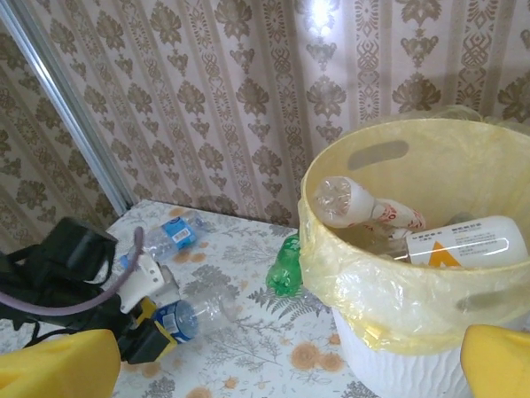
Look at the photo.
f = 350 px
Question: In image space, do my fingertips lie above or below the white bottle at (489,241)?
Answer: below

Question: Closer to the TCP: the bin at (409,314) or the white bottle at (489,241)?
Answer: bin

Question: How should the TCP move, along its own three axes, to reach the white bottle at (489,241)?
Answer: 18.8 cm to the right, 8.6 cm down and 20.4 cm forward

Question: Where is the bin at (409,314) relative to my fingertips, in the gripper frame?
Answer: 9.7 cm to the right, 11.7 cm down and 14.4 cm forward

